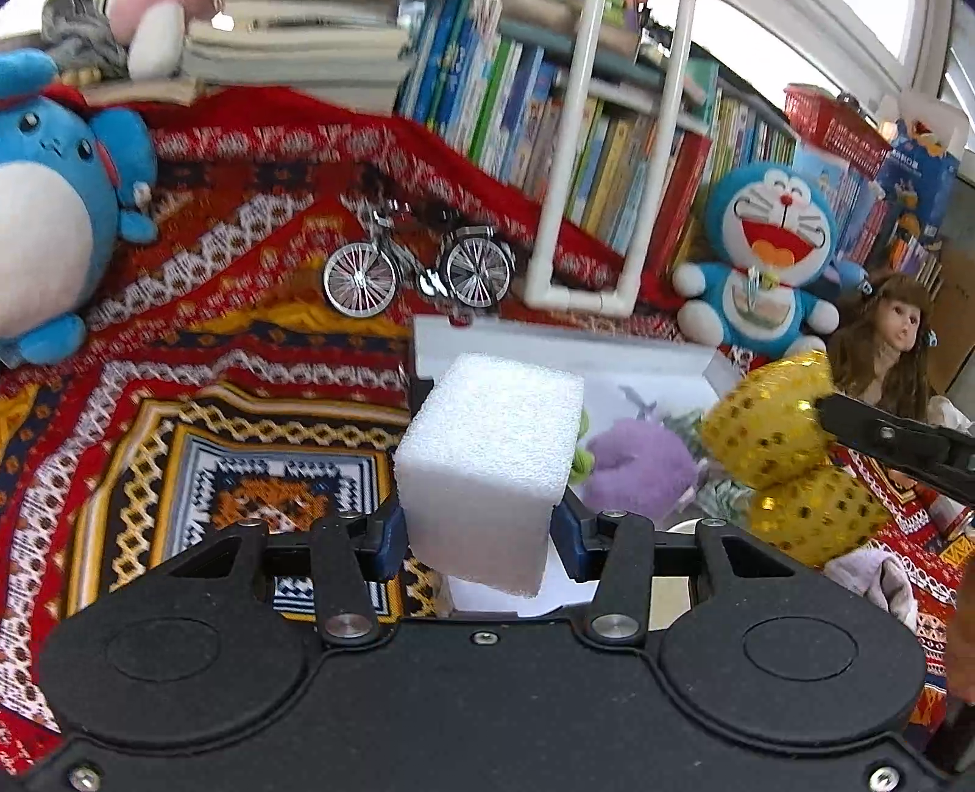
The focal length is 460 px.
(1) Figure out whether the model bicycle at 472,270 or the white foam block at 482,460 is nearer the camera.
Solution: The white foam block is closest.
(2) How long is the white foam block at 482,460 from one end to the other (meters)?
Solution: 0.071 meters, roughly.
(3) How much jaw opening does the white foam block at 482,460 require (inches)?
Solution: I'd say 1.7 inches.
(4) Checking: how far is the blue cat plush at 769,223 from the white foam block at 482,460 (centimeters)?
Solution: About 47.8 centimeters, straight-line.
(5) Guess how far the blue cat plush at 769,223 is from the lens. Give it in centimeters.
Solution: Close to 41.1 centimeters.
